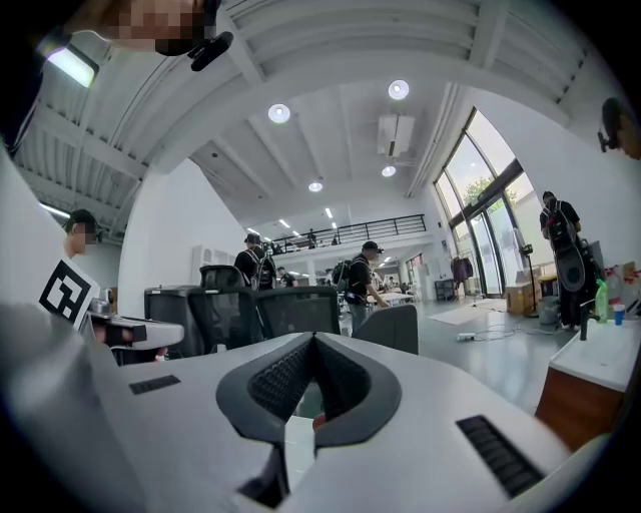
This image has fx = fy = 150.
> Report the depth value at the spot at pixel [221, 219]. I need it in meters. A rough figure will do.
~2.88 m
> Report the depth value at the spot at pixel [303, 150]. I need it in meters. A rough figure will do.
~4.32 m
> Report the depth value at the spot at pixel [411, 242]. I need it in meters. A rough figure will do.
~5.02 m
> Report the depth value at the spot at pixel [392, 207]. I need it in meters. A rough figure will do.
~5.43 m
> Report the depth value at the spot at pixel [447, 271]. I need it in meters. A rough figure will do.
~4.01 m
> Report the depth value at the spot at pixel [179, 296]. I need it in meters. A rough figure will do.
~0.98 m
